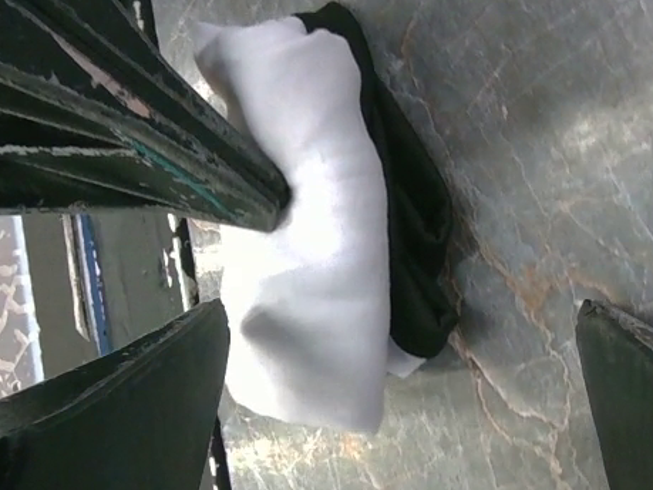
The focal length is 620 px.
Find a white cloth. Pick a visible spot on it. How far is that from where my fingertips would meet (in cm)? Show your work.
Where the fingertips would meet: at (403, 313), depth ~ 15.0 cm
White cloth: at (305, 288), depth ~ 14.8 cm
Forward = object depth - fingertip depth = 14.8 - 15.0 = -0.2 cm
Right of the fingertips ~ -2.4 cm
Down from the fingertips ~ -0.6 cm
Distance = sqrt(forward**2 + right**2 + down**2) = sqrt((-0.2)**2 + (-2.4)**2 + (-0.6)**2) = 2.5 cm
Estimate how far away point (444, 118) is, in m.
0.17
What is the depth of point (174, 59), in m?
0.24
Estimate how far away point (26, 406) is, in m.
0.08
